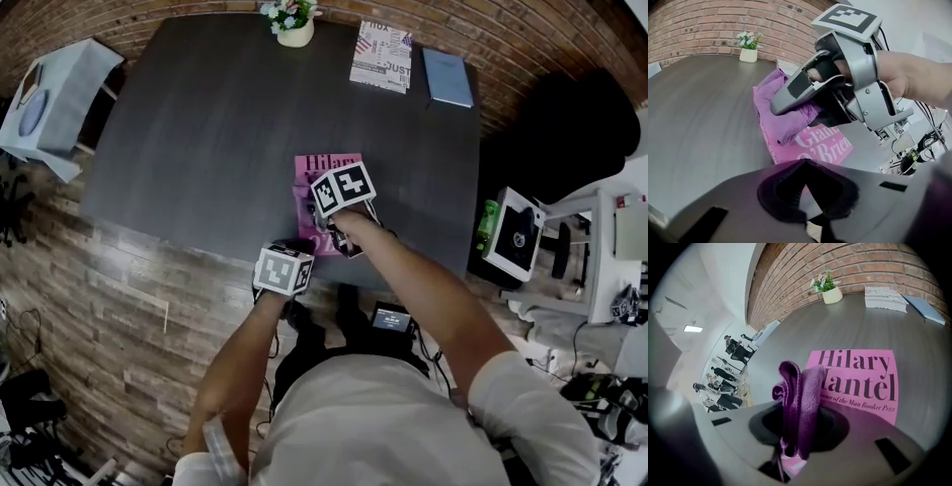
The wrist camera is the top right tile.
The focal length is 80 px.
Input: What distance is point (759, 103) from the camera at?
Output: 13.9 cm
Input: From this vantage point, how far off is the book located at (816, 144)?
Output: 14.3 cm
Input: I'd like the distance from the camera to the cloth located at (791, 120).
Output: 13.1 cm
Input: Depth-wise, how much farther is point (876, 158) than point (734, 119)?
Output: 8.4 cm
